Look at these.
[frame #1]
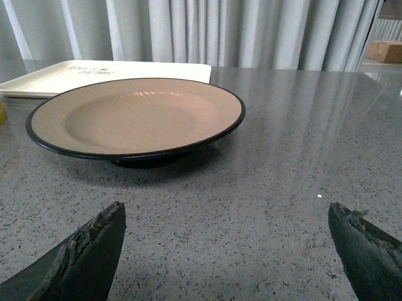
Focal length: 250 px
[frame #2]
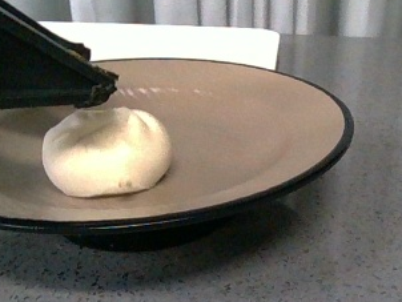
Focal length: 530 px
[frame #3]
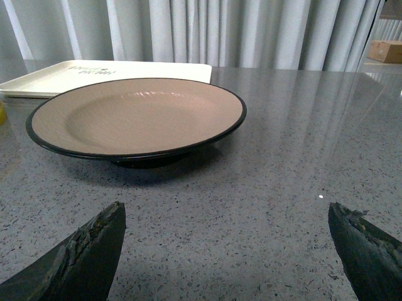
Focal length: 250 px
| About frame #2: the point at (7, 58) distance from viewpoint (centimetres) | 21.9 |
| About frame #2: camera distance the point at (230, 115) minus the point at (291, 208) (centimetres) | 4.8 |
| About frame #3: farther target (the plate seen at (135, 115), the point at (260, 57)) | point at (260, 57) |
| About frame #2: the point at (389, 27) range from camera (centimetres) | 71.1 |
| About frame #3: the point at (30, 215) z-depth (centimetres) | 19.7 |
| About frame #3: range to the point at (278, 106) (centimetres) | 42.8 |
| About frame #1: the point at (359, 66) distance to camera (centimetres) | 67.6 |
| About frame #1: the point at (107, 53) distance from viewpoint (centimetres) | 73.5 |
